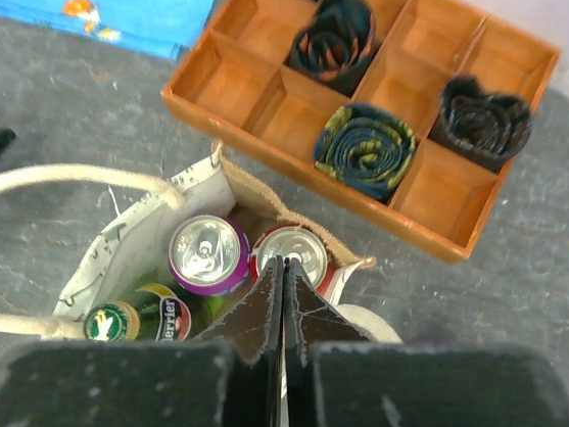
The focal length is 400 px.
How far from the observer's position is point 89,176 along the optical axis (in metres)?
0.239

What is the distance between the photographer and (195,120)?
0.420m

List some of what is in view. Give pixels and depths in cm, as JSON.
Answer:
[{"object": "green bottle", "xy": [135, 316], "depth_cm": 22.7}, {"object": "red can", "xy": [309, 247], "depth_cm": 29.7}, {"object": "purple can", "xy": [207, 253], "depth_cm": 29.9}]

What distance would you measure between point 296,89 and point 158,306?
10.90 inches

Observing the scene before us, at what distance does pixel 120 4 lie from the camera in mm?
471

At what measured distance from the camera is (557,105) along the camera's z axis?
466 mm

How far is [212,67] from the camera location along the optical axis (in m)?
0.459

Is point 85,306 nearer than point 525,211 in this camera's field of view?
Yes

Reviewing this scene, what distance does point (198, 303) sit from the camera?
0.342 meters

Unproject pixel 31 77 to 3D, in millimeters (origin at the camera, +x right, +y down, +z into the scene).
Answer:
(-288, -155, 458)

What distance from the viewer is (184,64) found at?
0.414 meters

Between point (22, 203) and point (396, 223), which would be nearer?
point (396, 223)

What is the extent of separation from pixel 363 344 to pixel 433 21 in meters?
0.528

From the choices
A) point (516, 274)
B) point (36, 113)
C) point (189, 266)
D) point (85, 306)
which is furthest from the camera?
point (36, 113)

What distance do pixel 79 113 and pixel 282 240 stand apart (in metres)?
0.302

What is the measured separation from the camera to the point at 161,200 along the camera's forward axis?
27.9 centimetres

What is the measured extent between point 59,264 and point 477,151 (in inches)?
16.89

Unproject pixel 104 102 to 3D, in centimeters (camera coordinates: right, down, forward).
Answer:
(-20.2, -12.5, 45.3)
